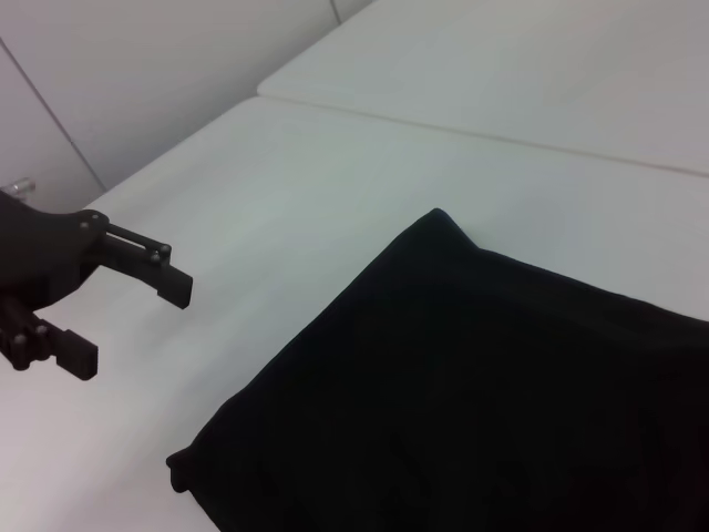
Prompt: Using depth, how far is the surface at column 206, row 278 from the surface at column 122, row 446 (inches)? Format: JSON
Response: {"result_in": 7}

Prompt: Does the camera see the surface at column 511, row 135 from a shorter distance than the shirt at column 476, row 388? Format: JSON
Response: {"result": false}

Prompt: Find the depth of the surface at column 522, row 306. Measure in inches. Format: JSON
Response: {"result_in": 16}

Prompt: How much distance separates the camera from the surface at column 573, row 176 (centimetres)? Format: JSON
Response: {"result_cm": 49}

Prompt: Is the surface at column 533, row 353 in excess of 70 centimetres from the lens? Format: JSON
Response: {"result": false}

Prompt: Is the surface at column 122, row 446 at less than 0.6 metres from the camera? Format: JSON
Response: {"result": true}

